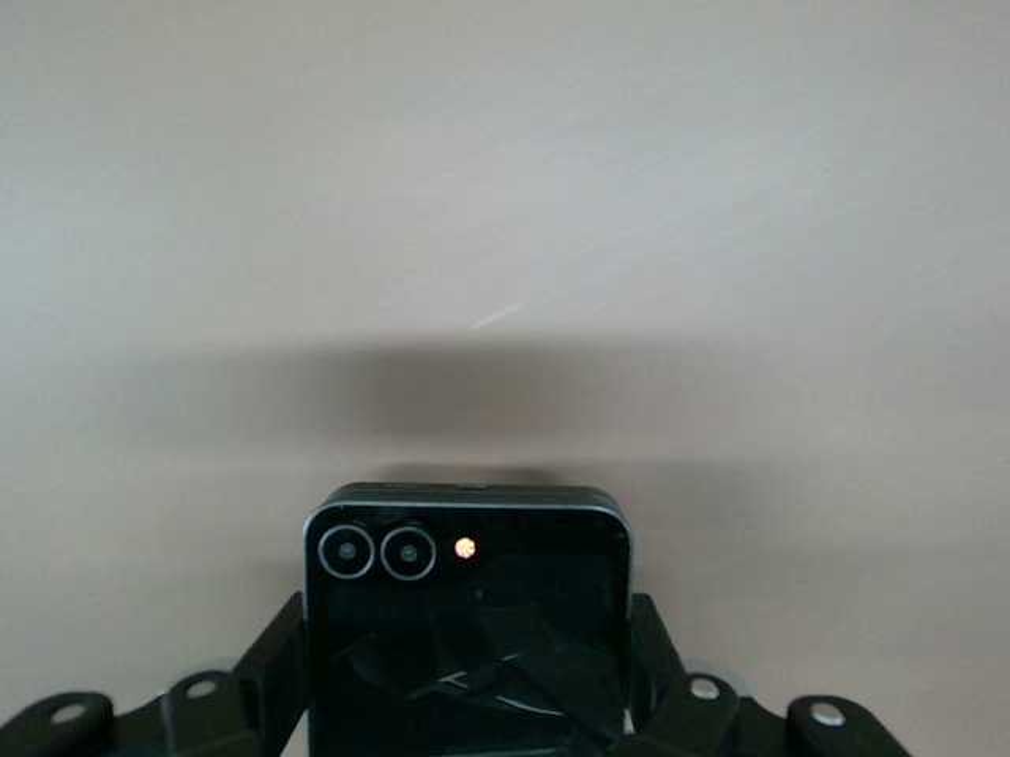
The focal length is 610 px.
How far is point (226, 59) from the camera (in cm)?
17.0
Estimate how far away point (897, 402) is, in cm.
18.0
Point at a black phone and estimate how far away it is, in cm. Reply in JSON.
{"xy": [467, 607], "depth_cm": 13.2}
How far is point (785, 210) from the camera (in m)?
0.172
